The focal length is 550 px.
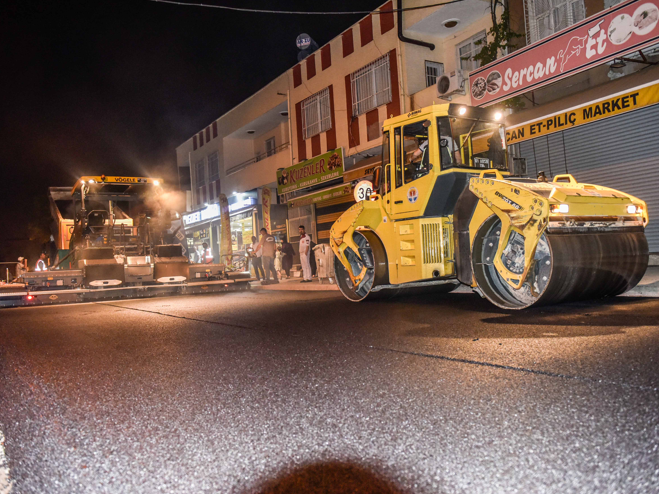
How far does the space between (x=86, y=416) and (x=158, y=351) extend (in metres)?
2.08

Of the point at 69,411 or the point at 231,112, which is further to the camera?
the point at 231,112

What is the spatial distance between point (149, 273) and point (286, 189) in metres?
10.2

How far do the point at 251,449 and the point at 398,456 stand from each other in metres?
0.66

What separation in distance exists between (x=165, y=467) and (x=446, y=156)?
6574 millimetres

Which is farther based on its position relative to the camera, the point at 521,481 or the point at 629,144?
the point at 629,144

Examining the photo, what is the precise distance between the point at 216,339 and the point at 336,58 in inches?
692

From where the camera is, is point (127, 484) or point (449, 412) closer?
point (127, 484)

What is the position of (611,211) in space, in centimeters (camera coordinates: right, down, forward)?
(346, -44, 671)

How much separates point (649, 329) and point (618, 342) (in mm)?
689

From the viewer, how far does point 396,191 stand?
8687 mm

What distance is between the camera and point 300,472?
217 centimetres

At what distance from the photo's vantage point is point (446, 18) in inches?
664

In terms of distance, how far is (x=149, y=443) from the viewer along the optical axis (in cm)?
257

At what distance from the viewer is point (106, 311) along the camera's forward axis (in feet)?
32.8

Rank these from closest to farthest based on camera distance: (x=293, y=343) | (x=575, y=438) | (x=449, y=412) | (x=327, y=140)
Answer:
1. (x=575, y=438)
2. (x=449, y=412)
3. (x=293, y=343)
4. (x=327, y=140)

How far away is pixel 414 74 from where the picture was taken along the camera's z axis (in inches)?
707

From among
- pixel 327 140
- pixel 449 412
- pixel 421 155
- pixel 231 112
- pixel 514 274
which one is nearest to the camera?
pixel 449 412

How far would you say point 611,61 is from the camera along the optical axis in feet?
37.0

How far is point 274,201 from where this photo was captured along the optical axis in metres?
26.7

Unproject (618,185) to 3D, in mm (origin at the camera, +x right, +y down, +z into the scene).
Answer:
(6584, -1395, 12457)

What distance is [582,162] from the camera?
13.3m

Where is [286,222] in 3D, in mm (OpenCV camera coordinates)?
(-2078, -1181, 26451)
